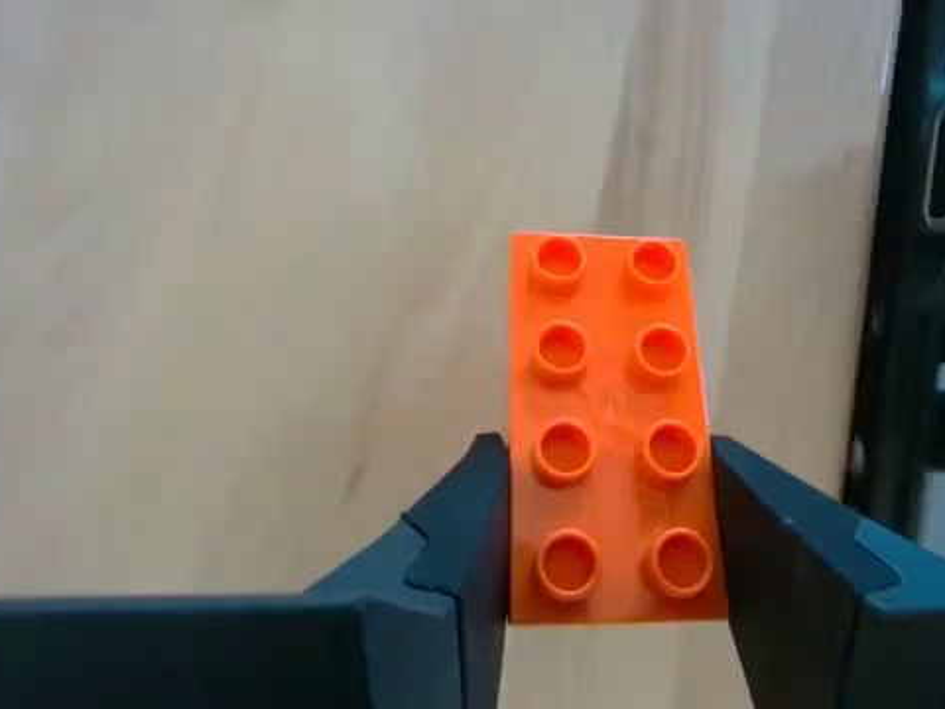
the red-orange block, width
1.2 in
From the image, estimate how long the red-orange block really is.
2.4 in
